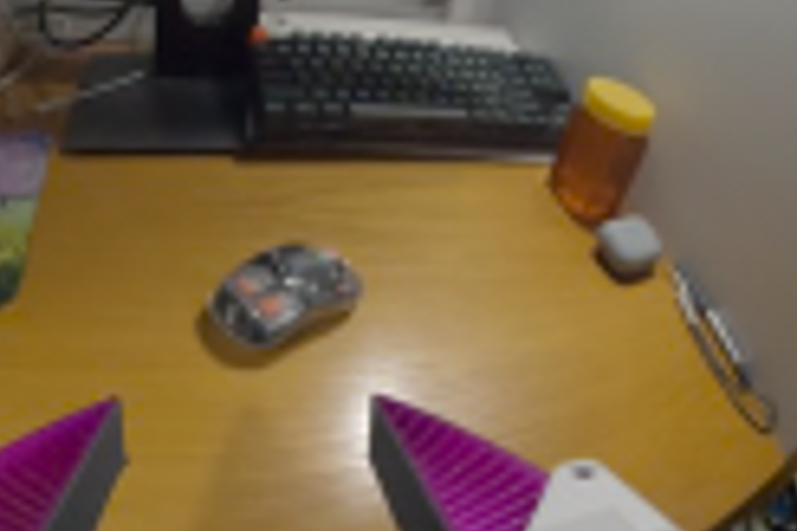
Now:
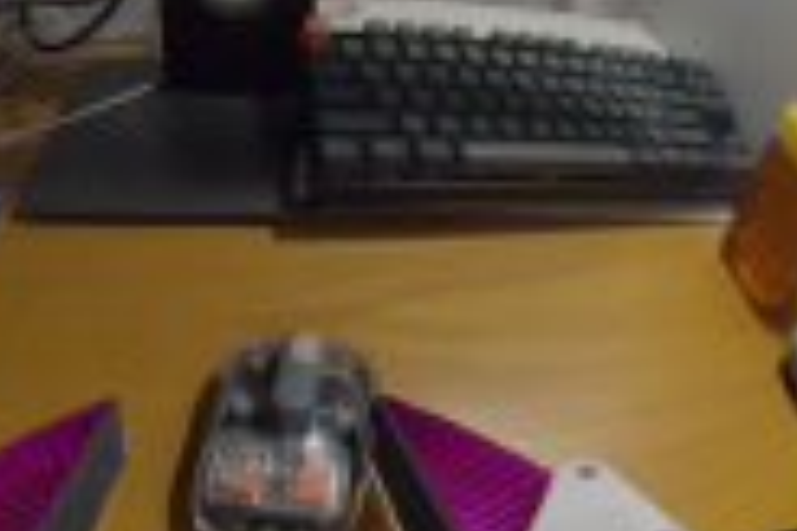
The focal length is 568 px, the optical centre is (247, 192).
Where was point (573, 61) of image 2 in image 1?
[434, 56]
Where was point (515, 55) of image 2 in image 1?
[391, 52]
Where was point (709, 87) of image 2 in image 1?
[545, 72]
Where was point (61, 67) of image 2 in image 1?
[73, 60]
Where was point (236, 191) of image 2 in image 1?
[209, 136]
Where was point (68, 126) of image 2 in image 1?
[87, 98]
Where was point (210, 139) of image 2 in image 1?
[189, 106]
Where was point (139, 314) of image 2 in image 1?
[157, 202]
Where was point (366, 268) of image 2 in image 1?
[291, 179]
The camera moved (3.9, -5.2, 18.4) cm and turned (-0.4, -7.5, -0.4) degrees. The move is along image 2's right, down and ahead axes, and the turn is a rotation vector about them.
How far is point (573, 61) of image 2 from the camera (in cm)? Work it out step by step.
Match in image 1: (434, 56)
Lens distortion: too large to triangulate
Depth by eye ~ 33.6 cm
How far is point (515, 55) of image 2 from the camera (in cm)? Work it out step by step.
Match in image 1: (391, 52)
Lens distortion: too large to triangulate
Depth by eye ~ 33.6 cm
